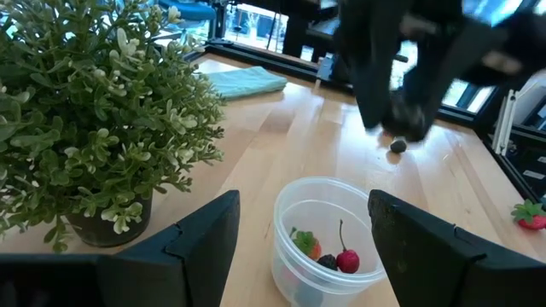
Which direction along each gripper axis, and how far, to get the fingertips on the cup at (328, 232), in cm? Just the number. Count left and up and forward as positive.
(-5, -12, 15)
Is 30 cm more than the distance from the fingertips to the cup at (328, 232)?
yep
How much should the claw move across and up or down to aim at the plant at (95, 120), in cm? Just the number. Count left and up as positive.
(12, 2)
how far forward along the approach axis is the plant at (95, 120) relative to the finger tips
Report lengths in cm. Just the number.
6
